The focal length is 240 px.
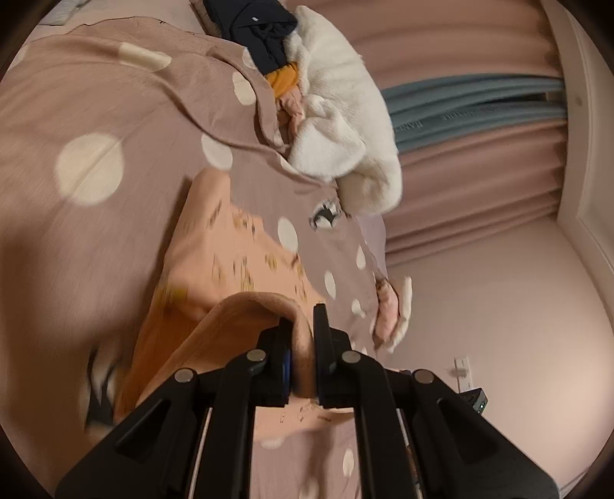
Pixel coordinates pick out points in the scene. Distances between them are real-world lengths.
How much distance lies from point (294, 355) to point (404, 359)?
4.926 ft

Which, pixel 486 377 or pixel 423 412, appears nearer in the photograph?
pixel 423 412

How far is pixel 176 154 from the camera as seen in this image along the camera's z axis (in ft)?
0.697

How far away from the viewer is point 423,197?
138.1cm

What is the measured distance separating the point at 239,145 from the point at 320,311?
0.305 metres

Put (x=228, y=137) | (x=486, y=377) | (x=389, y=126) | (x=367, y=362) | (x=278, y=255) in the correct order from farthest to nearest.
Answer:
(x=486, y=377), (x=389, y=126), (x=278, y=255), (x=228, y=137), (x=367, y=362)

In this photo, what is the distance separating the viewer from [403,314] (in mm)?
802

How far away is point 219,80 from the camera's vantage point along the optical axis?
24.9 cm

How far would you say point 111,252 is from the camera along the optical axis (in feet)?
0.430

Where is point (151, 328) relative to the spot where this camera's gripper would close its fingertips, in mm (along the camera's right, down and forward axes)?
(-114, 22, 8)

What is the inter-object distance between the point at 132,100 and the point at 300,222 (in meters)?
0.388

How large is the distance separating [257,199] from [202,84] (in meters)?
0.198

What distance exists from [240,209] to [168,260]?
0.161 metres

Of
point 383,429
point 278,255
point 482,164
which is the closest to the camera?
point 383,429

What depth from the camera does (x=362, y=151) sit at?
1.583ft

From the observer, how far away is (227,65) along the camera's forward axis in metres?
0.263

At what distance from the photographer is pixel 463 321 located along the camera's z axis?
4.116 ft

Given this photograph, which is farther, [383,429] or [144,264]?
[144,264]

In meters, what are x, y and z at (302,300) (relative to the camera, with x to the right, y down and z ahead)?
(-0.010, 0.083, 0.394)

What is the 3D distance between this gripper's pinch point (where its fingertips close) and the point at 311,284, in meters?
0.333

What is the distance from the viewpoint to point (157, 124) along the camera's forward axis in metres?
0.186

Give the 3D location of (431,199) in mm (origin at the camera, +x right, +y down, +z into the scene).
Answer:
(819, -343, 1382)

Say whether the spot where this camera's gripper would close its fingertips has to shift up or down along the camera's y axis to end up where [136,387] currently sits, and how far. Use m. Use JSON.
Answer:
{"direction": "down", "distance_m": 0.059}

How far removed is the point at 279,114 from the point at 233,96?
0.154 m

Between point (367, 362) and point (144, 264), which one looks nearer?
point (367, 362)

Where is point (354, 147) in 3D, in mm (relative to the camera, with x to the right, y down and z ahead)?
(102, -226, 474)

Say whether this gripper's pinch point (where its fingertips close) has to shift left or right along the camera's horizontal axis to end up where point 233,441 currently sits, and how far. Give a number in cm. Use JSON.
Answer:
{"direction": "left", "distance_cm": 1.8}
